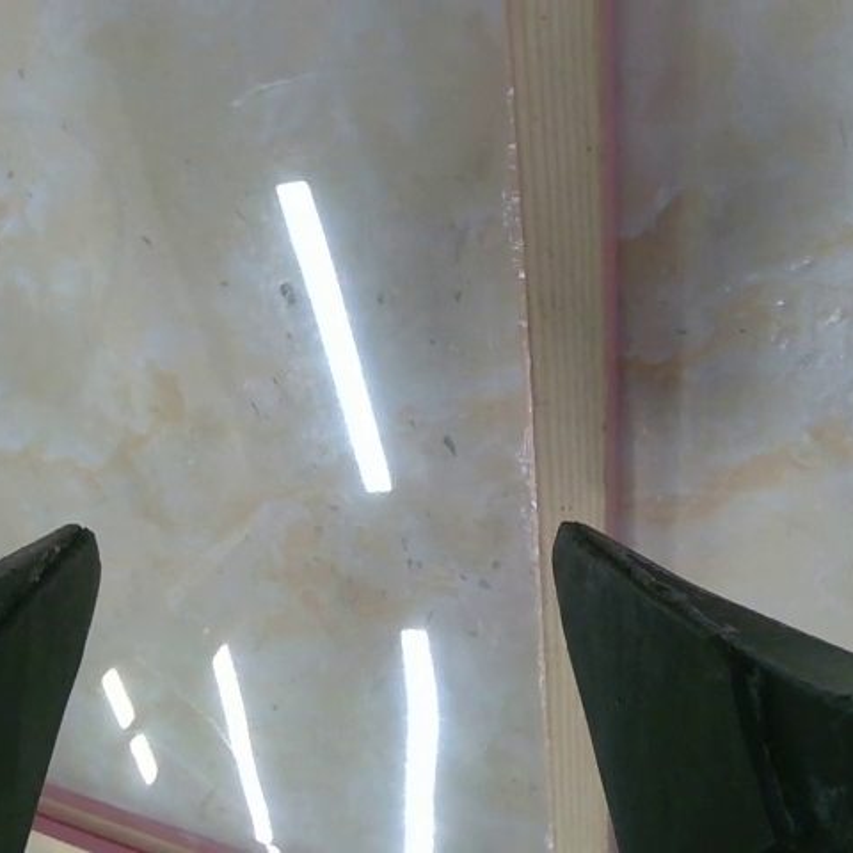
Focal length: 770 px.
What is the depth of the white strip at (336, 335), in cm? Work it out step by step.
Actual size ≈ 8.4 cm
Edges: (292, 183), (382, 491)
Apparent size = √((382 − 292)² + (491 − 183)²) = 321 px
Distance from the camera = focal length × actual size / apparent size = 770 × 8.4 / 321 = 20.1 cm
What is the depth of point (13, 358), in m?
0.252
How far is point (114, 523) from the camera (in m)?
0.266
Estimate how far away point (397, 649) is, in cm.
23.7
